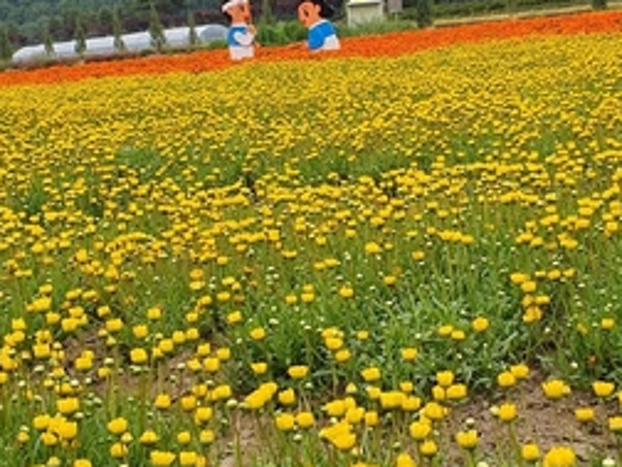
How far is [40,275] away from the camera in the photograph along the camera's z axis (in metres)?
5.36

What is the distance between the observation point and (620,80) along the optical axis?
9.67m

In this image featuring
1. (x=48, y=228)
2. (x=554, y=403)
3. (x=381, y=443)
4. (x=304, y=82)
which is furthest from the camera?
(x=304, y=82)

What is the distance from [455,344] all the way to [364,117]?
554 cm

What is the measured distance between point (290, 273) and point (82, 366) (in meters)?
1.58

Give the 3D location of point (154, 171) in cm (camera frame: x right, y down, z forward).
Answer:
(-120, -48, 819)

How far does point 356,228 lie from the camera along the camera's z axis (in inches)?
209

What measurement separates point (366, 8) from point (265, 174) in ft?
130

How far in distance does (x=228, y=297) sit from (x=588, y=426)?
1666mm

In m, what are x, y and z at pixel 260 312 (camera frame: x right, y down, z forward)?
(-0.20, 0.33, 4.33)

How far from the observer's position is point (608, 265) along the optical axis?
4.22 meters

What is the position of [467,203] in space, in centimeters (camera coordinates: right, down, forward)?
(84, -16, 548)

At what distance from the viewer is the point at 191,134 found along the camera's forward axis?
9.57 metres

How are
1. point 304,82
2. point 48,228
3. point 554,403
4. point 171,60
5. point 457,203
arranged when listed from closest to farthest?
point 554,403
point 457,203
point 48,228
point 304,82
point 171,60

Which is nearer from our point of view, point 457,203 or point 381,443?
point 381,443

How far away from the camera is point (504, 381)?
268 cm

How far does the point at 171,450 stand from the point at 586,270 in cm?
207

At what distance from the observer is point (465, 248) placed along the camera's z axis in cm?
486

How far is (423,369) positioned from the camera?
12.4ft

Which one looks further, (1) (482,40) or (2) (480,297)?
(1) (482,40)

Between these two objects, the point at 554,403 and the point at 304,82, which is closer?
the point at 554,403

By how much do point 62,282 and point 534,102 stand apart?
16.2 ft

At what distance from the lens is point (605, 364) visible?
372cm
